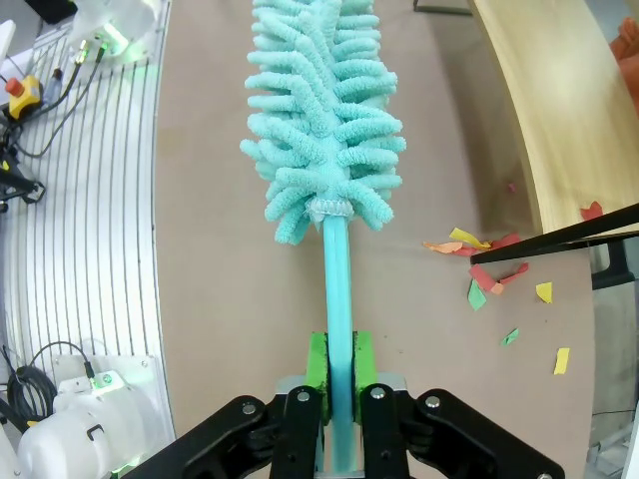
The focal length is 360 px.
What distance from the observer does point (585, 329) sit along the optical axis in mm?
409

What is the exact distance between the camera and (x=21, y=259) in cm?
57.6

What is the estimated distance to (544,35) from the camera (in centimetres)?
28.9

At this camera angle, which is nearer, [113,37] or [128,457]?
[128,457]

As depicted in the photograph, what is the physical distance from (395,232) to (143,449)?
1.763 feet

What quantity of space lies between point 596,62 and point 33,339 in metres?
1.024

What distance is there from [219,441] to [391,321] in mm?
358

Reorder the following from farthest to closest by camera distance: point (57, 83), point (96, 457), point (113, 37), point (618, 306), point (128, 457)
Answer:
point (618, 306) → point (57, 83) → point (113, 37) → point (128, 457) → point (96, 457)

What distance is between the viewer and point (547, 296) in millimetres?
414

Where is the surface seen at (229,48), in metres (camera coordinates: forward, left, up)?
(0.466, 0.130, 0.292)

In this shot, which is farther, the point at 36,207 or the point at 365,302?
the point at 36,207

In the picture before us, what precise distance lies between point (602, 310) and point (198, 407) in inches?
63.95

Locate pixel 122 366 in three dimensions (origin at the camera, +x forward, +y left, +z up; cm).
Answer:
(54.6, 34.2, -20.9)

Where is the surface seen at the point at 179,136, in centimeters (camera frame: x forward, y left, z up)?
(45.1, 18.8, 15.1)

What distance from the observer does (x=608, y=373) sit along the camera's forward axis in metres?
1.186

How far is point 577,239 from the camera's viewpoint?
21.6 cm

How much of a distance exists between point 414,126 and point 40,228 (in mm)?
715

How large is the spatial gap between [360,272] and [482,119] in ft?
0.903

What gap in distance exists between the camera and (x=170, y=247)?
1.426ft

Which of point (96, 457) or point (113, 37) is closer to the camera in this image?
point (96, 457)

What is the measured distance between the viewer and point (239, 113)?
45.3 centimetres

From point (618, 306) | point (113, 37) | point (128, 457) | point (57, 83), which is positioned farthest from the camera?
point (618, 306)

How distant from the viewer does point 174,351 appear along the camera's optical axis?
0.420 meters
